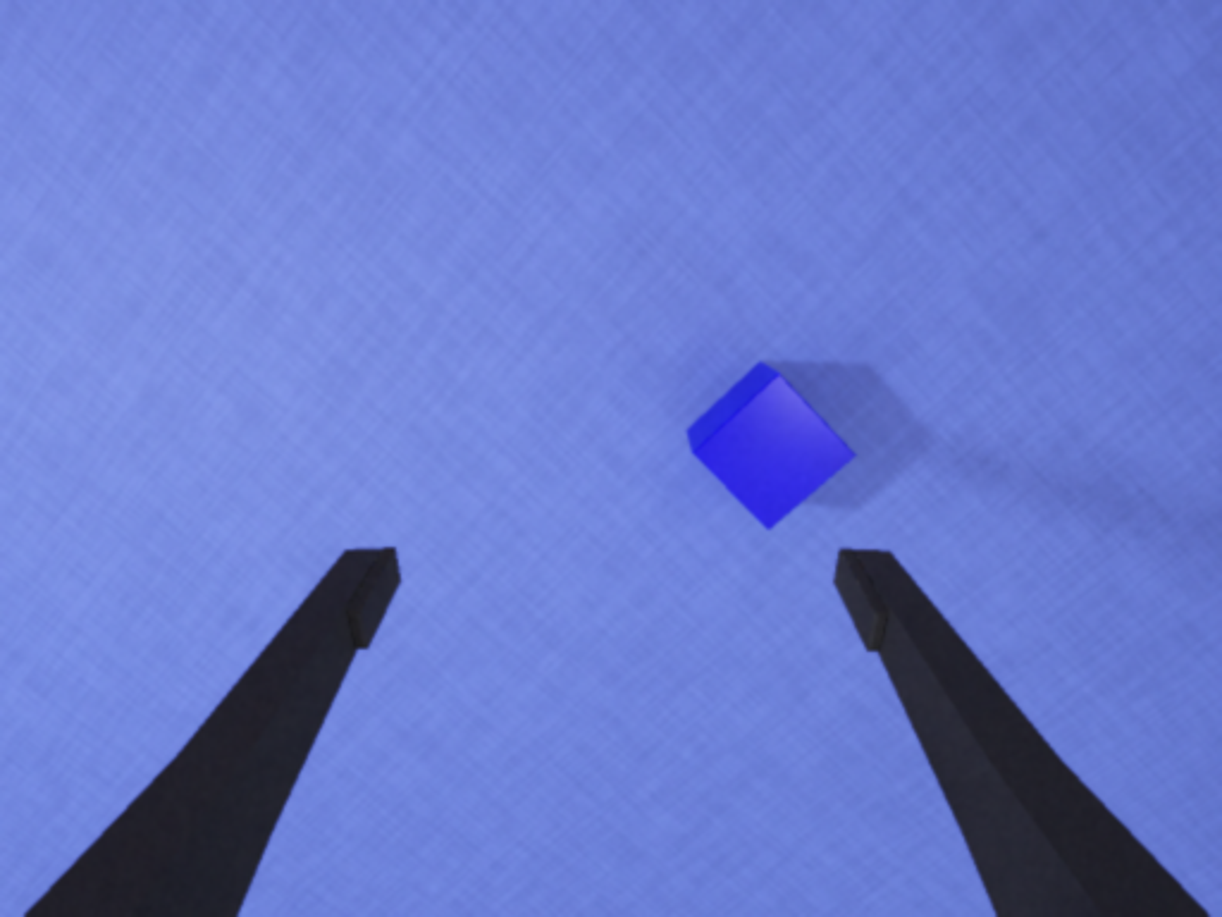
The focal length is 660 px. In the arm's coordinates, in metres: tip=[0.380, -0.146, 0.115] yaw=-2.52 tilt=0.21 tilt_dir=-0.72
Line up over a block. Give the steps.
Block: at (767, 445)
Spot straight below the gripper: (634, 420)
Gap right in the image ≈ 0.044 m
Gap up in the image ≈ -0.001 m
Image right, in the arm's axes = (cos(yaw), sin(yaw)) = (cos(-2.52), sin(-2.52)) = (-0.813, -0.582)
Image up, in the arm's axes = (-sin(yaw), cos(yaw)) = (0.582, -0.813)
Move = gap right × image right + gap up × image up = 0.044 × (-0.813, -0.582) + (-0.001) × (0.582, -0.813) = (-0.036, -0.025) m
Goal = tip + move = (0.380, -0.146) + (-0.036, -0.025) = (0.344, -0.171) m
Distance to move = √((-0.036)² + (-0.025)²) = 0.044 m
Lined up to begin with (within 0.02 m)? 0.044 ≥ 0.02, so no
